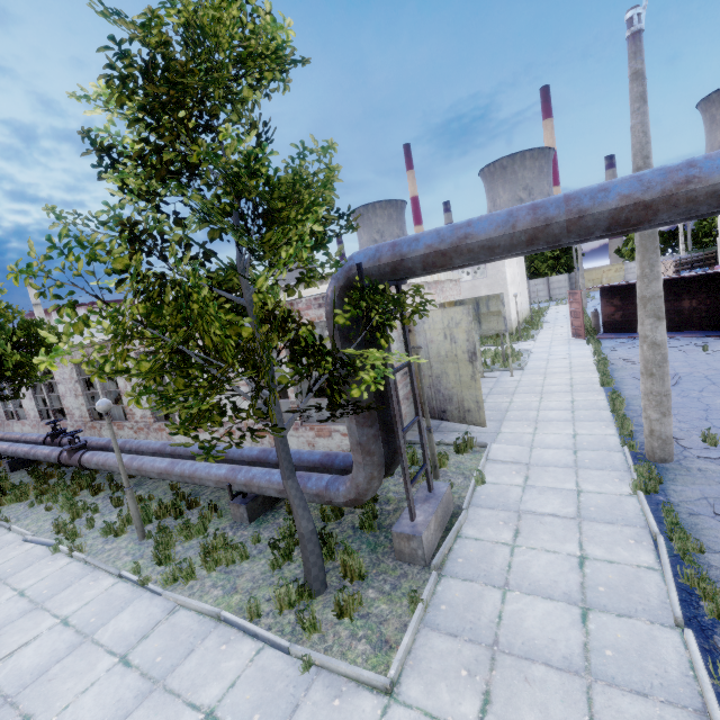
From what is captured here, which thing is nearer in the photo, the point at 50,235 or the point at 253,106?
the point at 50,235

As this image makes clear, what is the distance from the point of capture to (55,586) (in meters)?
7.38

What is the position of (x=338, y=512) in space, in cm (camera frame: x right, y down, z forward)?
(-48, 330, 780)

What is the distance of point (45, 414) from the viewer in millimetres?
23703

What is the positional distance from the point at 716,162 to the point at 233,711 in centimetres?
799

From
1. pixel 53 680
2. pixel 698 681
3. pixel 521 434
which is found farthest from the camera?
pixel 521 434

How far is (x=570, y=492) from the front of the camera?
7348mm

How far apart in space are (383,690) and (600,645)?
2.67m

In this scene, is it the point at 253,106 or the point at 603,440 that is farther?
the point at 603,440

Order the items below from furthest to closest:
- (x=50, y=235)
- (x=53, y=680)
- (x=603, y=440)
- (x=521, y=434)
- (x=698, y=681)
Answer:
(x=521, y=434) → (x=603, y=440) → (x=53, y=680) → (x=698, y=681) → (x=50, y=235)

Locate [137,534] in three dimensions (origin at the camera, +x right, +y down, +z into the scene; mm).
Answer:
(-5241, 4127, 8492)

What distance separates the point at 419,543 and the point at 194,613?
12.9 ft

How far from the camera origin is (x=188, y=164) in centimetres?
493

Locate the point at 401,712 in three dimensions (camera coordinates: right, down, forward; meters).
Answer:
(0.46, 3.94, 4.02)

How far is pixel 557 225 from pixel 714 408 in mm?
9881

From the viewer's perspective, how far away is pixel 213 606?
5875mm

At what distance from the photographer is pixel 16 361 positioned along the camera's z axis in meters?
13.0

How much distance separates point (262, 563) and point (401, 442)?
3.68 meters

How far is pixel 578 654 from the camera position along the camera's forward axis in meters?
4.29

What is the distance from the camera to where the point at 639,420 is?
1010cm

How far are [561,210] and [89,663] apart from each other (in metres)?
9.04

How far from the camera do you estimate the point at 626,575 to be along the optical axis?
17.2 feet

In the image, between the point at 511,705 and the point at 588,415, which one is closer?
the point at 511,705
